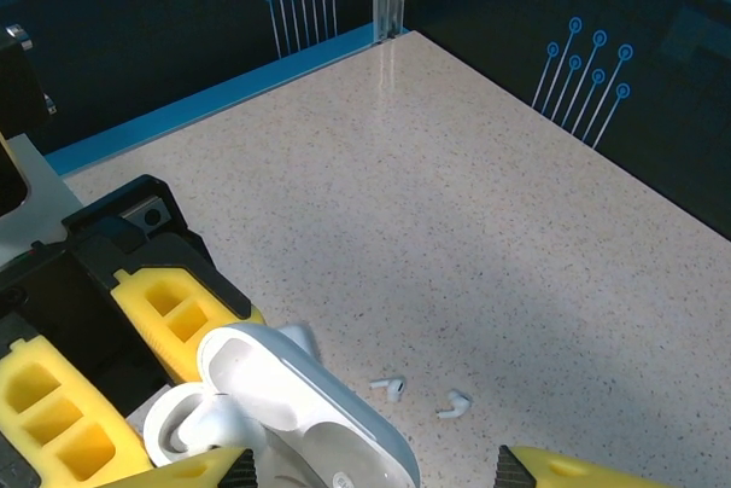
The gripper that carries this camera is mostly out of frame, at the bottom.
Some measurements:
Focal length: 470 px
[INFO] fingertip distance (the white earbud at (461, 404)): 364 mm
